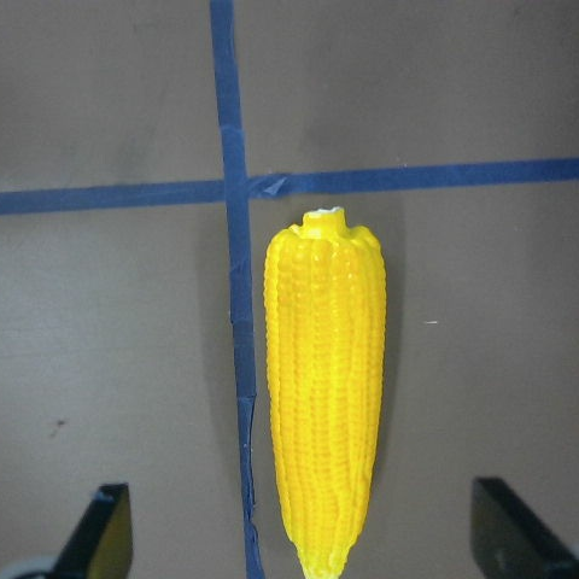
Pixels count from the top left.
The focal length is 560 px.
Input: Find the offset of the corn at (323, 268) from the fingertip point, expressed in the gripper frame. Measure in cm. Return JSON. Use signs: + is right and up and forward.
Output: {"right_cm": 1.4, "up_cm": 6.1, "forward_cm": 6.2}
